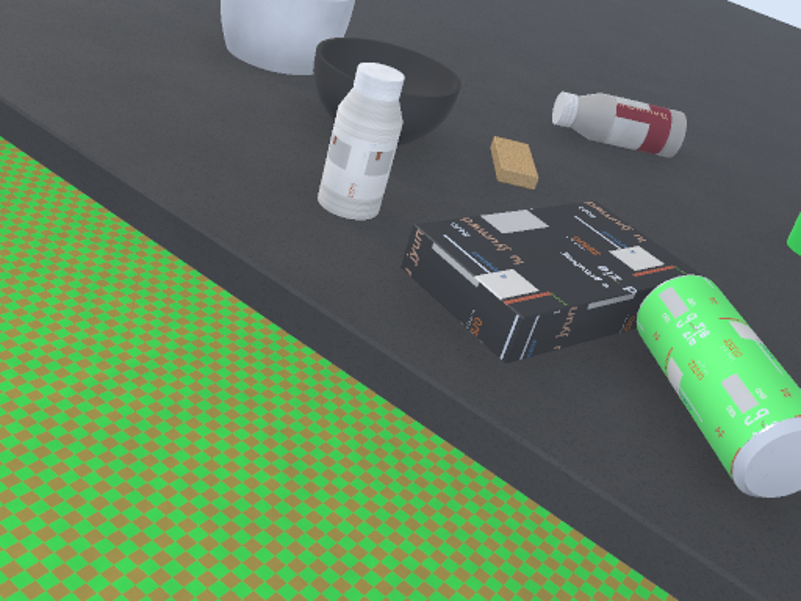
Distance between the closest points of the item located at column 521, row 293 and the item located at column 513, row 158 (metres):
0.072
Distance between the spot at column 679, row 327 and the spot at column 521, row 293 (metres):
0.089
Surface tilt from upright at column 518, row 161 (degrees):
90
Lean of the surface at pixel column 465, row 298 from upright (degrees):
0
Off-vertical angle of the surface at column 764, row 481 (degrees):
0
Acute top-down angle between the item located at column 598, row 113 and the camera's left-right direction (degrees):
3
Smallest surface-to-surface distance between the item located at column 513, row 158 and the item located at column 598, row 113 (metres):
0.078
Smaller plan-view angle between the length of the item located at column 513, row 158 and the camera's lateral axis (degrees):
90
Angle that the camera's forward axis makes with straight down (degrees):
59
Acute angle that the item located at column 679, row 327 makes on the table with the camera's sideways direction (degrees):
80
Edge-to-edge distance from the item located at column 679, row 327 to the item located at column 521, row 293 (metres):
0.006
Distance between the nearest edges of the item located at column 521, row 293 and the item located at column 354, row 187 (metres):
0.057
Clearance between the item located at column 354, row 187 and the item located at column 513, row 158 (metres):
0.128
